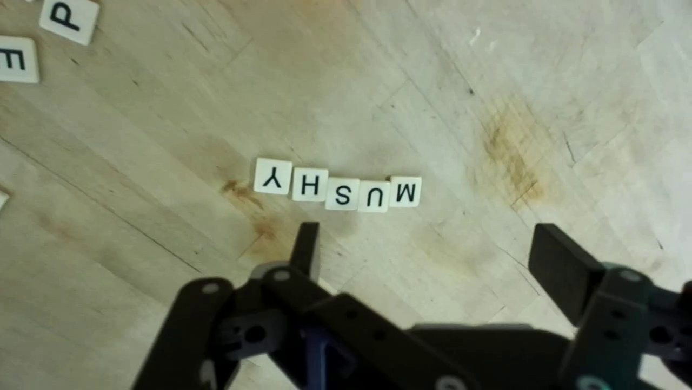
**Question:** When you look at this picture and think about how far things are from the camera, which would you say is nearer, the surface at (473, 250) or the surface at (52, 287)?
**Answer:** The surface at (52, 287)

**Question:** I'd like to know the distance between the surface at (41, 346) and the surface at (579, 215).
**Answer:** 33.5 centimetres

**Question:** Which has the lower depth value, the surface at (57, 229) or the surface at (579, 215)?
**Answer:** The surface at (57, 229)

**Question:** How much is the distance from the surface at (528, 30) to the surface at (52, 287)?
**Answer:** 29.0 centimetres

**Question:** So how far is the surface at (180, 70) from the surface at (473, 250)?
**Answer:** 20.1 centimetres

